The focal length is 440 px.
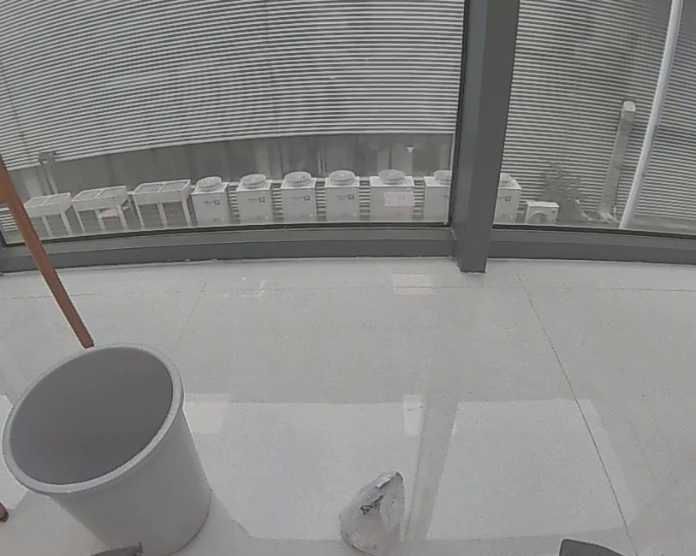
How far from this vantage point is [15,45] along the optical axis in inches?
37.10

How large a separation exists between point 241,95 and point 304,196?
1.003ft

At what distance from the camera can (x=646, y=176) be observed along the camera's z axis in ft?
3.59

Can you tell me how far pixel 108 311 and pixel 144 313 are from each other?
105 millimetres

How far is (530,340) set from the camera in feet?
2.89

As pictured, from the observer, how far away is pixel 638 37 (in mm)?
902

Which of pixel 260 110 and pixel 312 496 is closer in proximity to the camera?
pixel 312 496

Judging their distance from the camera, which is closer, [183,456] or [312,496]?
[183,456]

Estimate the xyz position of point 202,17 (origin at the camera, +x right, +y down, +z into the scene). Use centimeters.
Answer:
(-33.3, -61.0, 94.1)

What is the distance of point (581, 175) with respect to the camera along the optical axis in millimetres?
1107

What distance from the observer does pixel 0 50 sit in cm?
94.3

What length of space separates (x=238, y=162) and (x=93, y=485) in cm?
90.4

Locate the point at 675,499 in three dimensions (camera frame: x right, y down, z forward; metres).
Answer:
(0.524, 0.335, 0.549)

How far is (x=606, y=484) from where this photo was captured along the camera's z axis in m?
0.59

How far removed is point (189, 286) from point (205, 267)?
0.10m

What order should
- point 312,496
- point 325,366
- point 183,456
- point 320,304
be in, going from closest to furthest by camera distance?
point 183,456
point 312,496
point 325,366
point 320,304

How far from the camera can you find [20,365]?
0.85 metres

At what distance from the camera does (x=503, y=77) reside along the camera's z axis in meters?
0.86

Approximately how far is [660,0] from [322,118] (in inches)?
34.79

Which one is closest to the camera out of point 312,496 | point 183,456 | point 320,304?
point 183,456

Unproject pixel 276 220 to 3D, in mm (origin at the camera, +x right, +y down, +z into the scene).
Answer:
(-197, -162, 1231)

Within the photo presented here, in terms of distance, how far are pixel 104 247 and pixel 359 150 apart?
771mm

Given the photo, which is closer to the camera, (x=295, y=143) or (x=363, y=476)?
(x=363, y=476)
